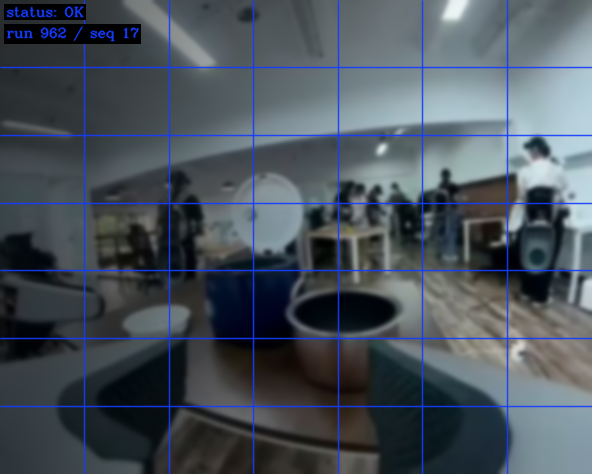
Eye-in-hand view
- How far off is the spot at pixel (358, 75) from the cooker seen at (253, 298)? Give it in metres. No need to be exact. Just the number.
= 3.5
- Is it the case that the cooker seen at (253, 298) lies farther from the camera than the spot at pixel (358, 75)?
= No
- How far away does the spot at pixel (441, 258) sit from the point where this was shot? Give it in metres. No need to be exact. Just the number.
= 3.9
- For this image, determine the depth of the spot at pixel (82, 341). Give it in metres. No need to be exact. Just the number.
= 0.5
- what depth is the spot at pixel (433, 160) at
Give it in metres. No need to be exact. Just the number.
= 4.8
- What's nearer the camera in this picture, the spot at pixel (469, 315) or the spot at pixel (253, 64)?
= spot at pixel (469, 315)
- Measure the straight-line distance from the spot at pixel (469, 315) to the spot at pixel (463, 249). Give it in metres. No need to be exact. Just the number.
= 2.5
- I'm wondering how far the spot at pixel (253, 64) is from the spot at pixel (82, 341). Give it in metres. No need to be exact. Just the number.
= 3.9
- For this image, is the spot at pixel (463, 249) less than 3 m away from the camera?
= No
